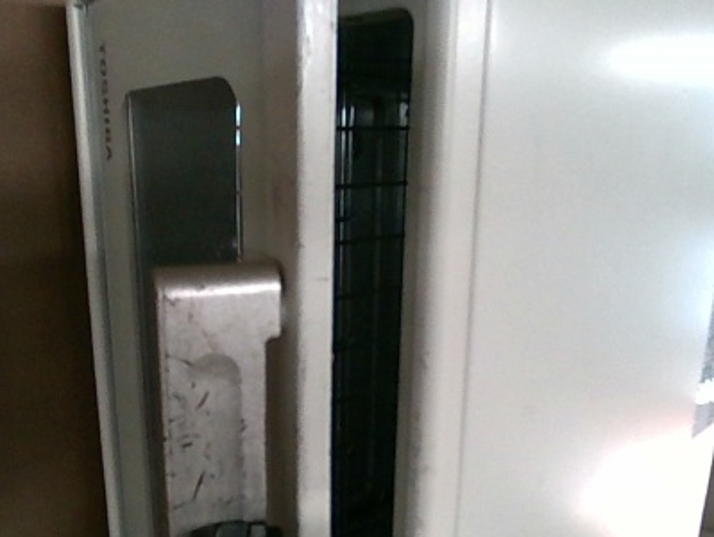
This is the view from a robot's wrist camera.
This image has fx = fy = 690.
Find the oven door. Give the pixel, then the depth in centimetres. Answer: <190, 332>, 13.3 cm
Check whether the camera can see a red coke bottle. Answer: No
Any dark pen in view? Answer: No
